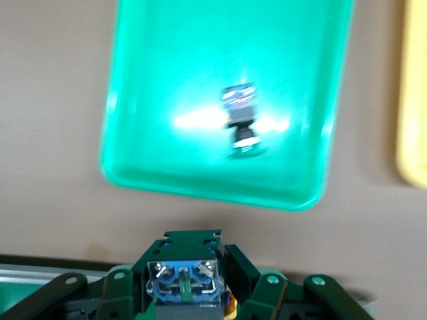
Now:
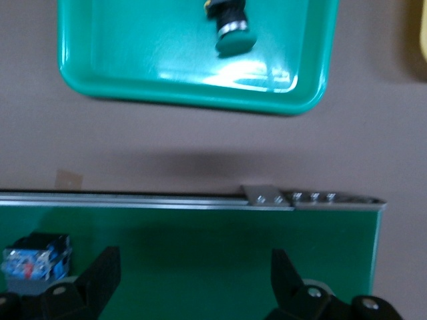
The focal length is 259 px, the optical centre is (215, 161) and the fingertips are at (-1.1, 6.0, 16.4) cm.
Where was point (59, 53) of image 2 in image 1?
[100, 151]
